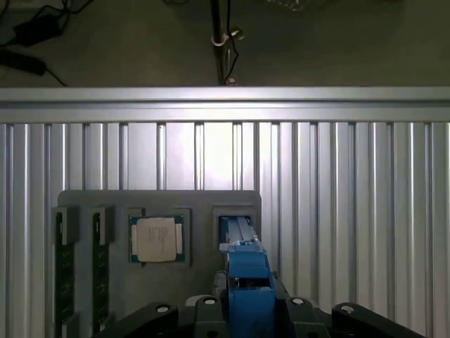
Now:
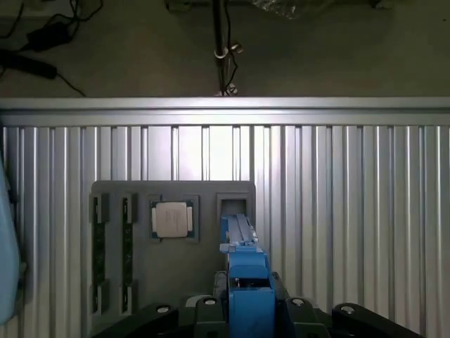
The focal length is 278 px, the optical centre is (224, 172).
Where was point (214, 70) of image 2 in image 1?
[212, 62]
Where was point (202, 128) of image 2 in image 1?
[195, 125]
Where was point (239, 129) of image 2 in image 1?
[241, 126]
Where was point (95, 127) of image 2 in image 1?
[63, 123]
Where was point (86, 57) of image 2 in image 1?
[77, 52]
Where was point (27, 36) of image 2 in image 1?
[14, 30]
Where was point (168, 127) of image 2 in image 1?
[153, 123]
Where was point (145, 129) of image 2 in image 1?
[125, 127]
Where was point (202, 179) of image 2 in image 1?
[195, 189]
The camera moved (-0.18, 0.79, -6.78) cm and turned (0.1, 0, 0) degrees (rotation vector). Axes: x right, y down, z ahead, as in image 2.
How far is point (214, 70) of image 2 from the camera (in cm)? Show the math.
Same point in image 1: (212, 62)
Lens distortion: small
With the camera's turn undone = (212, 62) rotated by (-0.1, 0, 0) degrees = (212, 63)
Shift in y = 63 - 70 = -7 px, too small to triangulate
Depth by eye ≈ 118.9 cm
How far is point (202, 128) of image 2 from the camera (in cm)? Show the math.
Same point in image 1: (195, 125)
Lens distortion: small
With the camera's turn undone = (195, 125) rotated by (-0.1, 0, 0) degrees = (195, 125)
Shift in x = 195 - 202 = -7 px, too small to triangulate
Depth by eye ≈ 35.8 cm
